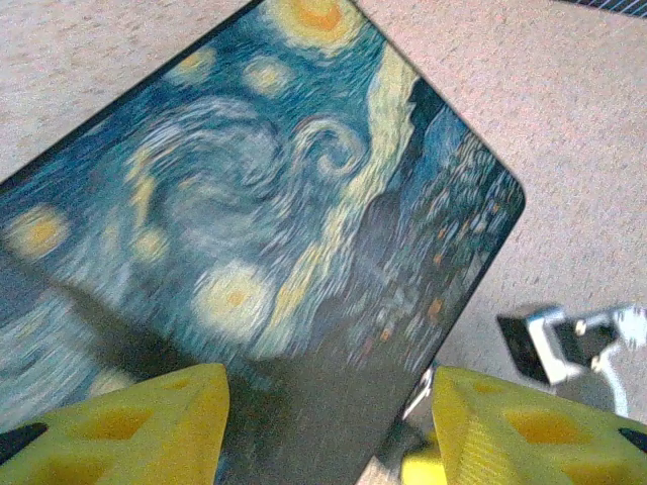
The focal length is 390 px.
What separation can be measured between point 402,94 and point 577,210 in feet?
0.831

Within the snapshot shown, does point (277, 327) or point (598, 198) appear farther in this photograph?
point (598, 198)

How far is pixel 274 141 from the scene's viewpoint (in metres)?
0.175

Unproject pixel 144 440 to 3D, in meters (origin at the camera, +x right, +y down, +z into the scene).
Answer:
(-0.028, 0.031, 0.060)

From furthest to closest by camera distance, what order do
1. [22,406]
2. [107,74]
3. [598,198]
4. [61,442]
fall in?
[598,198]
[107,74]
[22,406]
[61,442]

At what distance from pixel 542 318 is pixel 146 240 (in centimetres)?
19.9

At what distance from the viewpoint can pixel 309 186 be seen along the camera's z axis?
0.581 feet

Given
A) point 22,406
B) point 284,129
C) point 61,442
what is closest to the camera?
point 61,442

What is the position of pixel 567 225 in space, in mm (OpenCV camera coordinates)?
(221, -15, 353)

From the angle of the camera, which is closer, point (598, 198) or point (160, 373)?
point (160, 373)

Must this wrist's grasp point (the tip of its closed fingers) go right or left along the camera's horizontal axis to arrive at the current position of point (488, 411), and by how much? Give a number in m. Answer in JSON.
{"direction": "right", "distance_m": 0.027}

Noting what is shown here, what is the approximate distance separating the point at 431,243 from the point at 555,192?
0.749 feet

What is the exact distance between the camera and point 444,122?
0.212 m

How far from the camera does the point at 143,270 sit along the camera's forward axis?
0.147m

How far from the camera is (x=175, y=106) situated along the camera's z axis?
0.162m

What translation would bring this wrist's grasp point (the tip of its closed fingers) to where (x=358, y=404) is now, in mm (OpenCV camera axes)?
(14, 35, 75)

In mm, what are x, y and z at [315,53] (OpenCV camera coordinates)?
(-4, -92, 191)

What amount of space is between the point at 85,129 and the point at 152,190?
0.033 m

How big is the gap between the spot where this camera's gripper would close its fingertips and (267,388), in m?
0.071

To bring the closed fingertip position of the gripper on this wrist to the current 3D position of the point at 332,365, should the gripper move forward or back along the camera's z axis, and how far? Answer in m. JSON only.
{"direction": "forward", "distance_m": 0.074}

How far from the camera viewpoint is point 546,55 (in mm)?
383

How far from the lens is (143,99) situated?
6.23 inches

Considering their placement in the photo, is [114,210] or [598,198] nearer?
[114,210]

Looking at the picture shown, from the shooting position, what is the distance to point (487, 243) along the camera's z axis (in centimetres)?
20.8

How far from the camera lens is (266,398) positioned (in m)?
0.155
